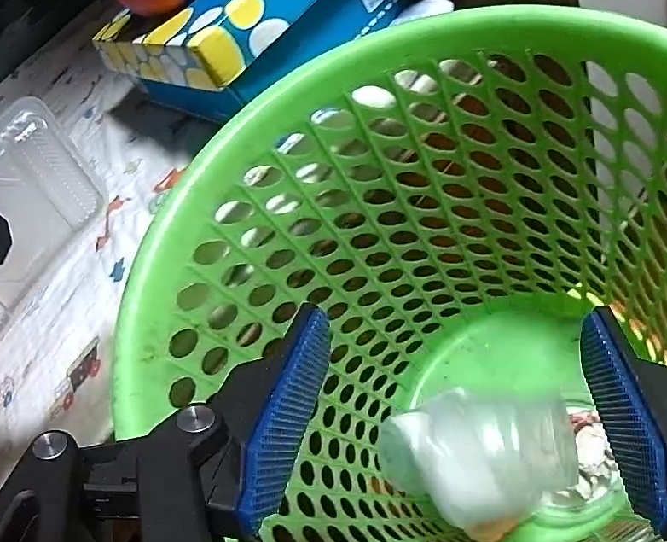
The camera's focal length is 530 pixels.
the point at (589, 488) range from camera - 28.9 cm
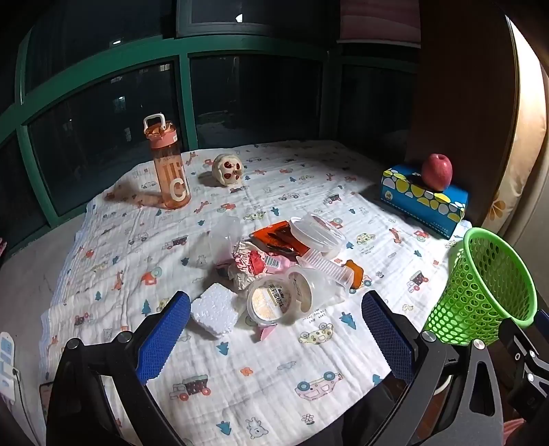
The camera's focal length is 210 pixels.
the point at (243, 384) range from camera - 20.0 cm
